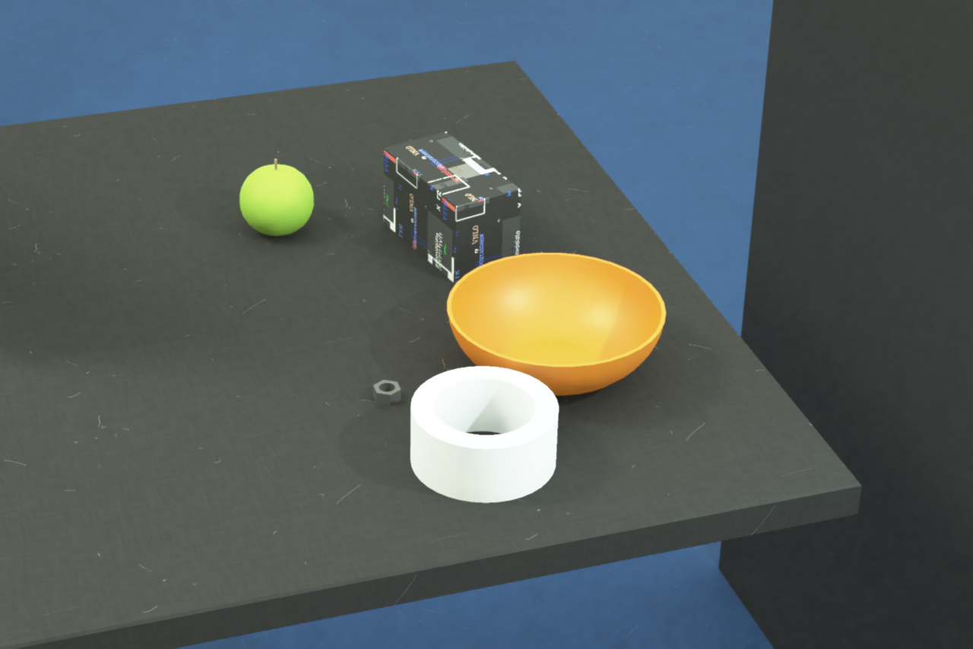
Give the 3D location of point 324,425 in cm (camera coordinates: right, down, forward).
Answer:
(-12.4, 7.7, 179.6)

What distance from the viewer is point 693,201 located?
360.5cm

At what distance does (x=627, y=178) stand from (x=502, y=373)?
191.9 cm

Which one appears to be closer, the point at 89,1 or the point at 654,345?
the point at 654,345

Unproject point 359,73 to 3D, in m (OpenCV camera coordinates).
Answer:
(-0.214, -0.423, 3.959)

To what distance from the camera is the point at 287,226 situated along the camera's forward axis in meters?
2.02

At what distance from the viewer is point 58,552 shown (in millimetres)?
1654

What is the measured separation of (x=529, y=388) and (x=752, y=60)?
7.791ft

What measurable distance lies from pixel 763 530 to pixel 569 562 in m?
0.15

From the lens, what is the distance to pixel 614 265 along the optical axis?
1.90 meters

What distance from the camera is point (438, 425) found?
1.72 m

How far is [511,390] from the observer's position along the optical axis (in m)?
1.77

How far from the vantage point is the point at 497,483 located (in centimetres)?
170.8

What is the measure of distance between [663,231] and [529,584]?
0.89m

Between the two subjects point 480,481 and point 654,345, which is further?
point 654,345

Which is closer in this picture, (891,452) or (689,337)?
(689,337)

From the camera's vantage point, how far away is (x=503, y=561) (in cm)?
167.0
